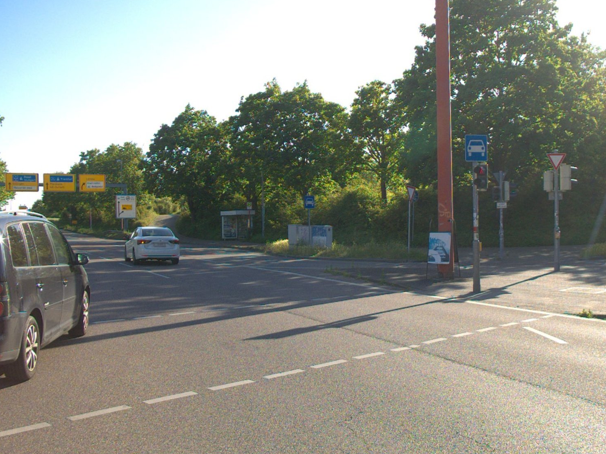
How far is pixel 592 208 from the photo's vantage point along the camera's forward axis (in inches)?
1502

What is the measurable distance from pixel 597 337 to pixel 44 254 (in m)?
6.97

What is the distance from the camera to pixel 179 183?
62328mm

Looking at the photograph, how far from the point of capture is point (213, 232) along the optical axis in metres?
61.6

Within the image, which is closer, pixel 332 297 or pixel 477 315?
pixel 477 315

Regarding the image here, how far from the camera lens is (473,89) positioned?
30885mm

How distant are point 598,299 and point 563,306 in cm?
99

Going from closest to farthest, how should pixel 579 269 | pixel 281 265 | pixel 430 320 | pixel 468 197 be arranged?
pixel 430 320 → pixel 579 269 → pixel 281 265 → pixel 468 197

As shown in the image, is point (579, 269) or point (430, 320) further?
point (579, 269)

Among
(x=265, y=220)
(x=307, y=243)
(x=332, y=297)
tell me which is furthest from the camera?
(x=265, y=220)

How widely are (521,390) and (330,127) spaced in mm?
42459

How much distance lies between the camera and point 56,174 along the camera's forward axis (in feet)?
253

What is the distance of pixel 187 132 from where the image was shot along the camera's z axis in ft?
204

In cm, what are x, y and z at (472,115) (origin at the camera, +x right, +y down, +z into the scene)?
(885, -556, 3434)

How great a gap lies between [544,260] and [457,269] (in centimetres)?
527

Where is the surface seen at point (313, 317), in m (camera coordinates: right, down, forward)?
(0.18, 1.42, 10.92)

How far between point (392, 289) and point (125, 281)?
282 inches

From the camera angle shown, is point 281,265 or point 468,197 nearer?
point 281,265

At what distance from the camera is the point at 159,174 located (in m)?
65.3

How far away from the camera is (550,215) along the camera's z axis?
36.4 metres

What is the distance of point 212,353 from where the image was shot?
7938 millimetres

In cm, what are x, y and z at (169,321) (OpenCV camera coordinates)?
(-213, 143, 1055)

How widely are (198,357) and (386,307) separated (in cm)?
530
